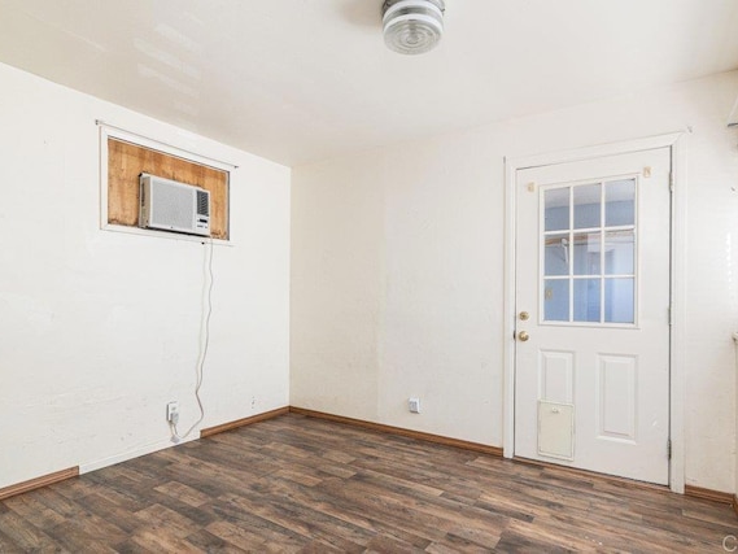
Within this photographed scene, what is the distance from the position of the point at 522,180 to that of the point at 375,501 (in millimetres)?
2346

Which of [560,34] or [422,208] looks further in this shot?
[422,208]

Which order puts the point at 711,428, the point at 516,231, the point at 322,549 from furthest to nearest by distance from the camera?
the point at 516,231
the point at 711,428
the point at 322,549

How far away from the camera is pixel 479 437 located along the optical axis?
128 inches

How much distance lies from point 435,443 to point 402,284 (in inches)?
51.4

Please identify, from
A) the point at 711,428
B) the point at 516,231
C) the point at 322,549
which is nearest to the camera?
the point at 322,549

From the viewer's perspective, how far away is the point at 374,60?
7.94 ft

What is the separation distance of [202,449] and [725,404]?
349cm

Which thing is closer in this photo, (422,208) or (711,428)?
(711,428)

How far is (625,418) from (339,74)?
2.78 m

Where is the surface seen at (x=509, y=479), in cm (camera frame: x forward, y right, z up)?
(274, 90, -130)

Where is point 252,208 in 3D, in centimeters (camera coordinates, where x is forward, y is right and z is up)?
(408, -108, 64)

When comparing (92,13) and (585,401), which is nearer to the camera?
(92,13)

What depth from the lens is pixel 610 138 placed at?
2788mm

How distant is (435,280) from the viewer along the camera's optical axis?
3.52m

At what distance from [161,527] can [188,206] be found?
2198mm

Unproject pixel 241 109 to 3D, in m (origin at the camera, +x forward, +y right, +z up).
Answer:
(3.09, -0.89, 1.18)

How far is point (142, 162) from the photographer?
324 cm

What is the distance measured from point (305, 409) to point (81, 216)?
2.52m

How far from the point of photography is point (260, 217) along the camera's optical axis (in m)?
4.15

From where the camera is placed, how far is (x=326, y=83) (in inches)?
106

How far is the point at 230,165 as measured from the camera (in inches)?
152

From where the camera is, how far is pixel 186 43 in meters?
2.30
